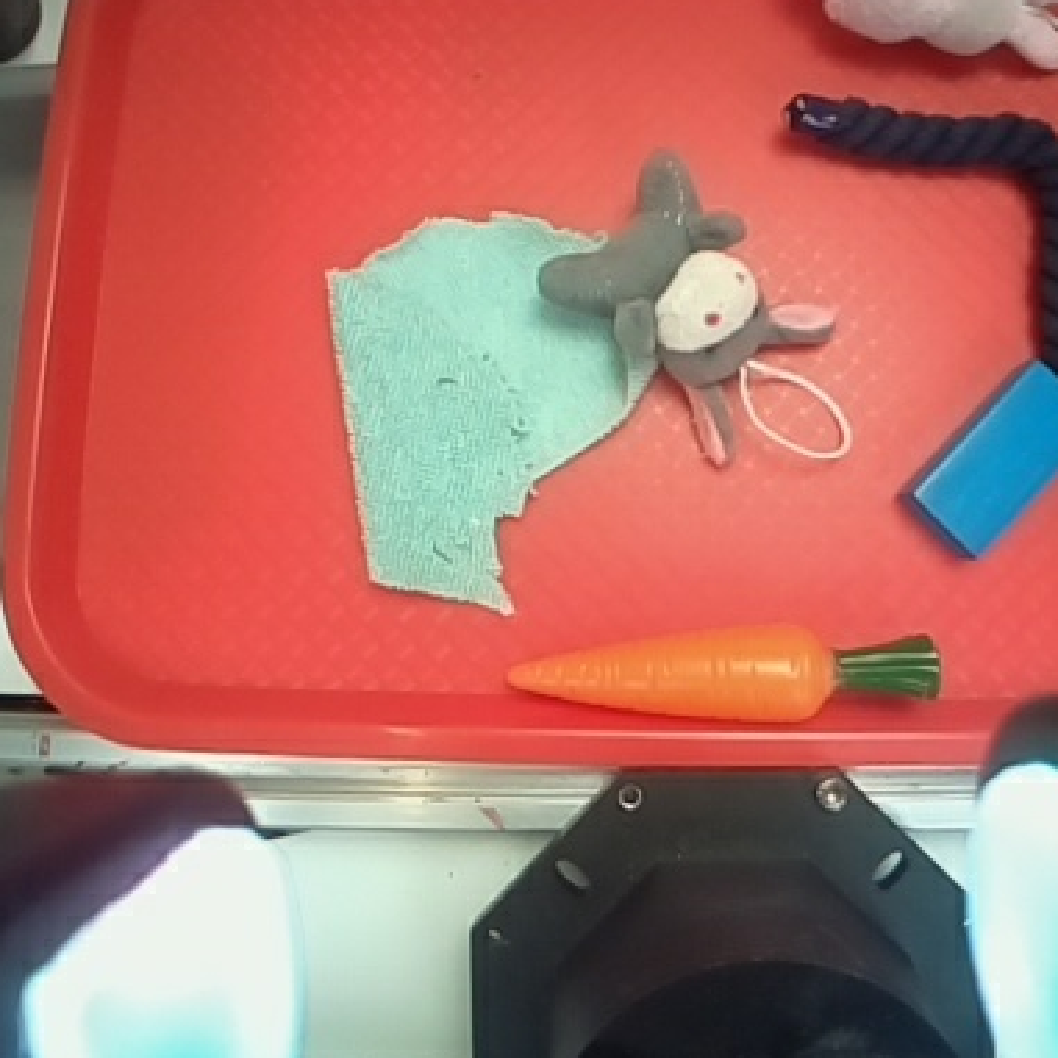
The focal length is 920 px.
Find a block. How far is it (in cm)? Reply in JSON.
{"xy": [1001, 459], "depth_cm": 28.5}
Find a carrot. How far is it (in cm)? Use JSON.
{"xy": [717, 673], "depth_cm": 26.8}
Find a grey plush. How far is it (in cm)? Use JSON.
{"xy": [681, 290], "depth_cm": 26.6}
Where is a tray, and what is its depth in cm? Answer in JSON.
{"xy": [220, 65], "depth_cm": 30.9}
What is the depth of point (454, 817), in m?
0.284
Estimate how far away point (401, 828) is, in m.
0.284
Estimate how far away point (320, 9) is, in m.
0.311
